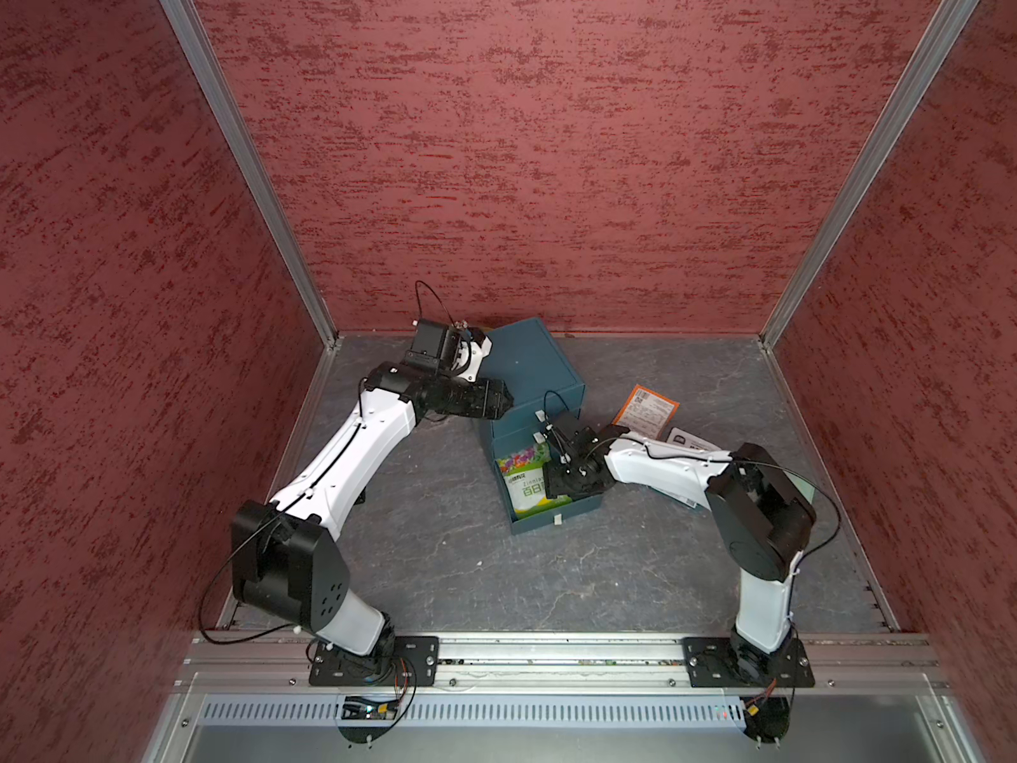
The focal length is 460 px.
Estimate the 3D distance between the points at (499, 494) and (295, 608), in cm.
53.0
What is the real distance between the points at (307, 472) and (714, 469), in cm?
44.8
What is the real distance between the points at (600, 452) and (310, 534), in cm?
38.8
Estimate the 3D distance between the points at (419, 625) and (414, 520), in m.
0.191
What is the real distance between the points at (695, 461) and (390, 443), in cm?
36.7
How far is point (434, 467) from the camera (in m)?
0.988
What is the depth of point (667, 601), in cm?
82.4
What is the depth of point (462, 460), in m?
0.996
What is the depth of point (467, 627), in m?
0.791
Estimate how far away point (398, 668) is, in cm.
74.3
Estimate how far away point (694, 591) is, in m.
0.832
